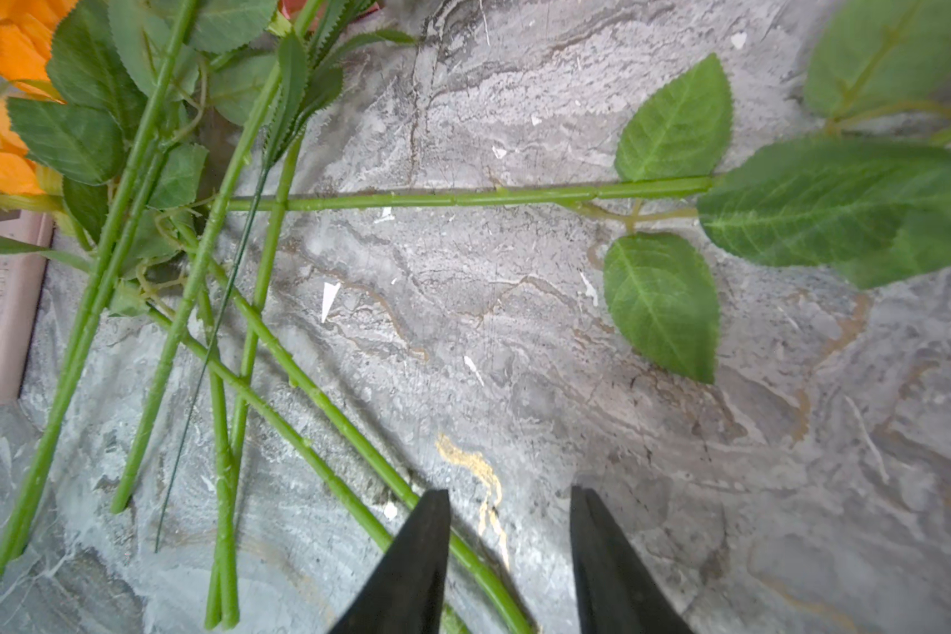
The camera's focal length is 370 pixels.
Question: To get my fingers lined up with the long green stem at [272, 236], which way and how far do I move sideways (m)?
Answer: 0.118 m to the left

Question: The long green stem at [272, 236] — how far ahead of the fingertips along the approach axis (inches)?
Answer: 4.3 in

